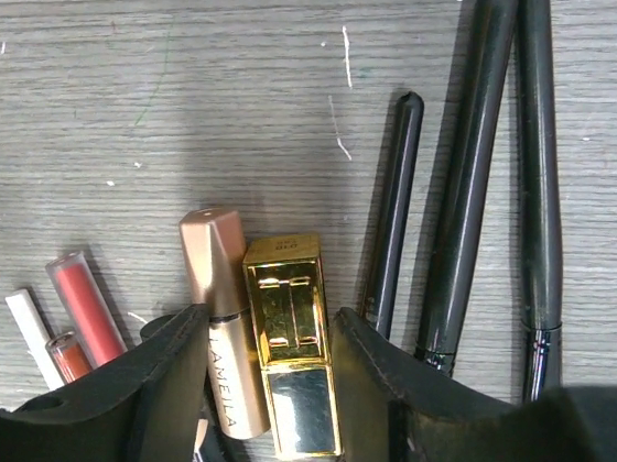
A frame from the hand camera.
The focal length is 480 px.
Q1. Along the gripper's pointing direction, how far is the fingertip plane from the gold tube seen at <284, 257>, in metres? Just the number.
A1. 0.011

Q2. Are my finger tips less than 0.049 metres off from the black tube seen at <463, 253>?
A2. Nope.

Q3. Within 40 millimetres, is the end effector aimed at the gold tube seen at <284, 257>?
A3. Yep.

